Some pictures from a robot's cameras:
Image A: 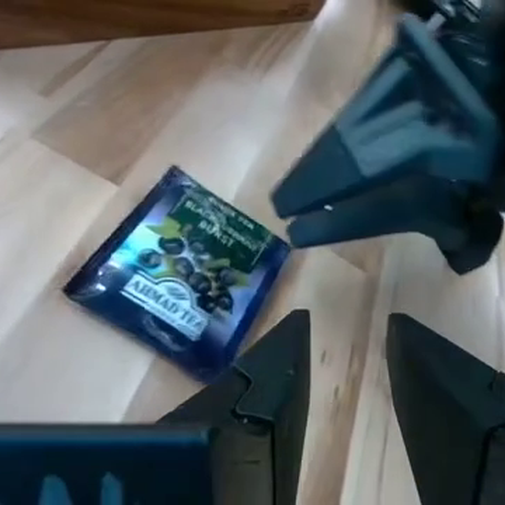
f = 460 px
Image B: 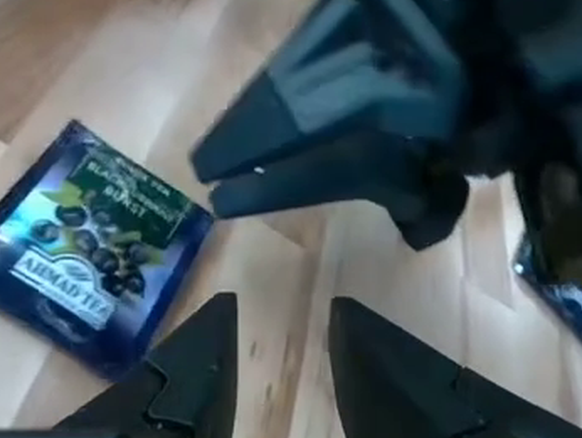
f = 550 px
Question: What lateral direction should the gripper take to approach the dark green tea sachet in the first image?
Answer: left

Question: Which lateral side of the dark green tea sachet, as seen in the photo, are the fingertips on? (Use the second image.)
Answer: right

